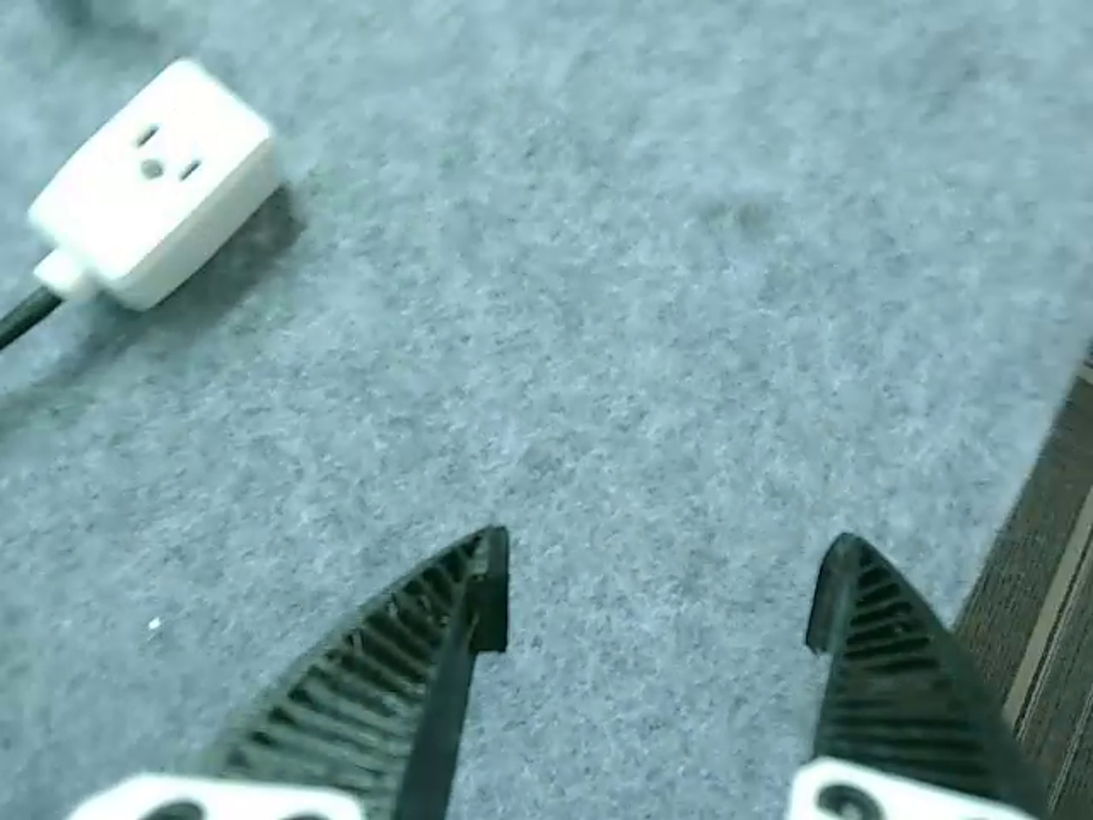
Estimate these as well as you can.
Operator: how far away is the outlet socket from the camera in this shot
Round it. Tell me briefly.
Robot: Approximately 6 inches.
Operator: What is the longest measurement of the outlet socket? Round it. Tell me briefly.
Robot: 2 inches, roughly.
